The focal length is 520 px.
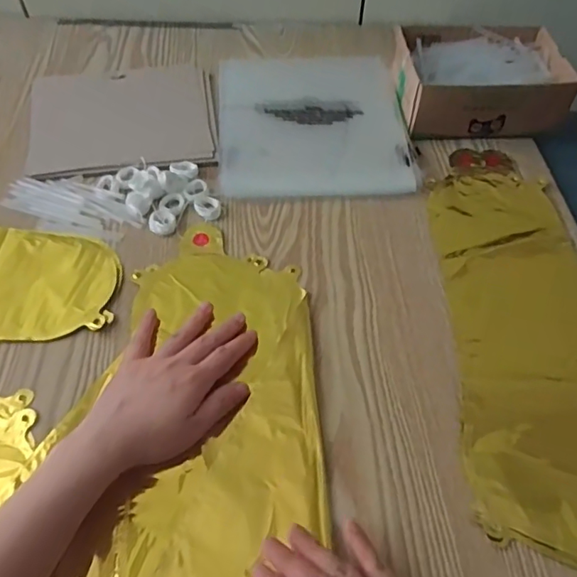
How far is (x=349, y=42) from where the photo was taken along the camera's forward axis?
0.748m

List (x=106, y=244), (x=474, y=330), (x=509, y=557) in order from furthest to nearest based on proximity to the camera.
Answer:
(x=106, y=244) > (x=474, y=330) > (x=509, y=557)

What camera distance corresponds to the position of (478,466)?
1.274 feet

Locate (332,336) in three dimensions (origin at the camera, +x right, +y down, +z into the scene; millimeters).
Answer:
(39, 41, 450)

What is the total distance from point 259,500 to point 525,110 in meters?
0.504

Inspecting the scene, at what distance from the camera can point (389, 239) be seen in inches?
20.38

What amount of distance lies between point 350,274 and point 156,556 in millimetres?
278

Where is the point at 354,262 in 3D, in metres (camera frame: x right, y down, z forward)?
(0.064, -0.025, 0.501)

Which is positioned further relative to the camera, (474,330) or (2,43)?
(2,43)

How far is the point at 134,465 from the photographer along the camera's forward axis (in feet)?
1.200

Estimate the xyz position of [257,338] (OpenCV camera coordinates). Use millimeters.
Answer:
(-26, 43, 447)

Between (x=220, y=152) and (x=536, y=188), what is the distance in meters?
0.348

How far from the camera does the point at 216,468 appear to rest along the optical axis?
382 mm

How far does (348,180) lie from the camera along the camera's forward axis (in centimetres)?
56.0

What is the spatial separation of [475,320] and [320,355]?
0.477ft

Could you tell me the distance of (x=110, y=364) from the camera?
0.432 metres

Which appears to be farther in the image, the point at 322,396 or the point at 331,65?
the point at 331,65

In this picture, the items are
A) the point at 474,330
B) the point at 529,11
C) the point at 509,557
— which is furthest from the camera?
the point at 529,11

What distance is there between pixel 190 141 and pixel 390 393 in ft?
1.350

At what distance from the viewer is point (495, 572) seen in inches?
13.78

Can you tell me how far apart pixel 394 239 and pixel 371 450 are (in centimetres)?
21.6

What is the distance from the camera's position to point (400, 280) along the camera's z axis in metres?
0.488

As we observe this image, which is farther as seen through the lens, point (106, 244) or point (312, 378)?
point (106, 244)
